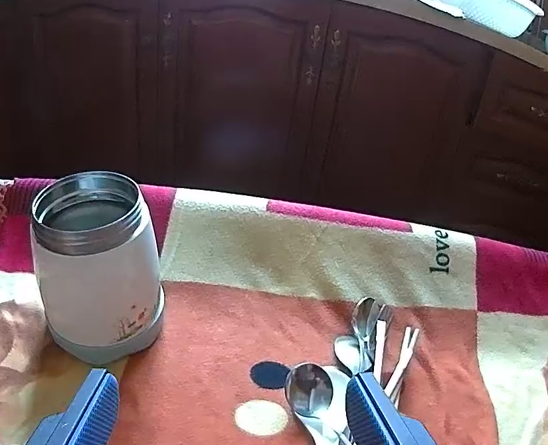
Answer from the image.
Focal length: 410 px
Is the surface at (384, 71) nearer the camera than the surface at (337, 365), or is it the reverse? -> the surface at (337, 365)
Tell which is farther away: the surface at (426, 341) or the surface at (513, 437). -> the surface at (426, 341)
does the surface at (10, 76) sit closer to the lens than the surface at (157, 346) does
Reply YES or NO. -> NO
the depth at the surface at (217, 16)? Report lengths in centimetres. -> about 89.6 cm
